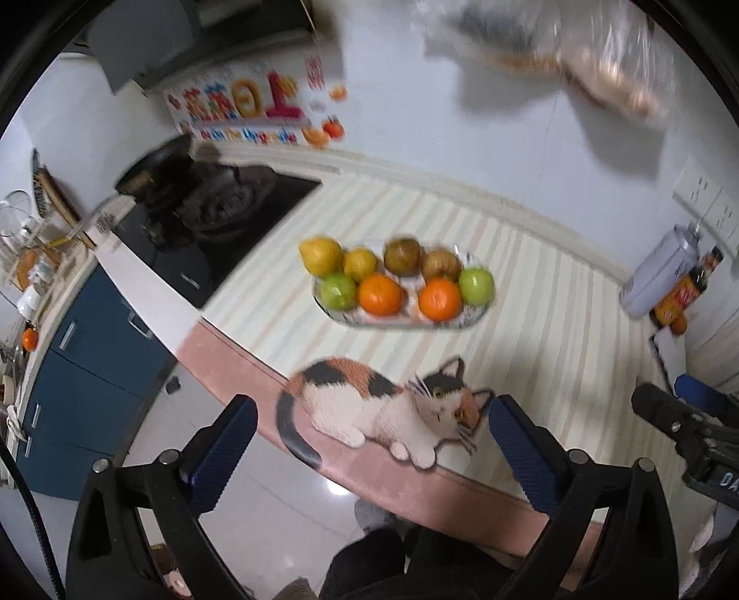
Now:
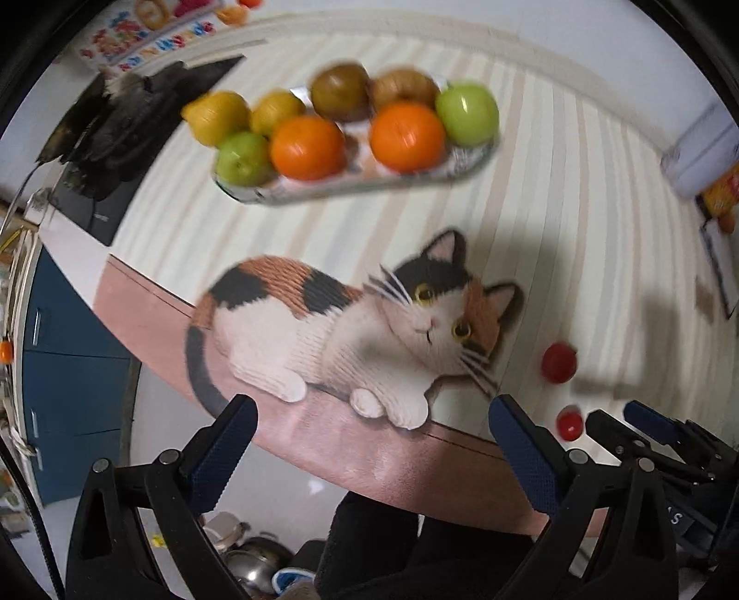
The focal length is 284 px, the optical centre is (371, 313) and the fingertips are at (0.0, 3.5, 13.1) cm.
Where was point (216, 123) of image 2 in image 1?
[323, 263]
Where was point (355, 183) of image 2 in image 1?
[406, 324]
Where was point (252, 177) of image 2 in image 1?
[344, 306]
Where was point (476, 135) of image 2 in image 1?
[479, 299]
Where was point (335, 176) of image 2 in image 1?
[394, 316]
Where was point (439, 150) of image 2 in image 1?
[456, 310]
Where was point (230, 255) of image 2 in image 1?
[319, 351]
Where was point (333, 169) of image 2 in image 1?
[393, 312]
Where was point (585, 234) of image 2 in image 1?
[542, 354]
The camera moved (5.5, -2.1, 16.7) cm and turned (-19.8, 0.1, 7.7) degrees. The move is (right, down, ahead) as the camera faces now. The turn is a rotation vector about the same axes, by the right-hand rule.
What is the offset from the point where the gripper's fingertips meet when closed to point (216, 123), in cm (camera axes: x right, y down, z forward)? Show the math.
In image 1: (323, 263)
Lens distortion: too large to triangulate
Depth by eye: about 19.0 cm
Right of the camera: about -14.4 cm
Down from the camera: about -17.7 cm
From the fingertips = (right, down, depth) - fingertips = (-14.4, -17.7, 19.0) - (0.0, 3.5, 13.1) = (-14.4, -21.2, 5.9) cm
Between the fingers? no
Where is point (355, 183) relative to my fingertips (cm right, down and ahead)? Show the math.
In image 1: (406, 324)
Lens distortion: small
Without the rotation = (406, 324) rotated by (19.8, -0.1, -7.7) degrees = (402, 218)
Parallax in x = 402 - 355 = 47 px
Pixels from centre = 402 - 371 = 31 px
Depth = (focal length * move right - pixels from centre * move ahead) / parallax = (284 * 5.5 - 31 * 16.7) / 47 = (1562 - 517.7) / 47 = 1044.3 / 47 = 22.2 cm
Right of the camera: about -1.3 cm
Down from the camera: about -10.9 cm
From the fingertips = (right, down, depth) - fingertips = (-1.3, -10.9, 22.2) - (0.0, 3.5, 13.1) = (-1.3, -14.4, 9.1) cm
Between the fingers? no
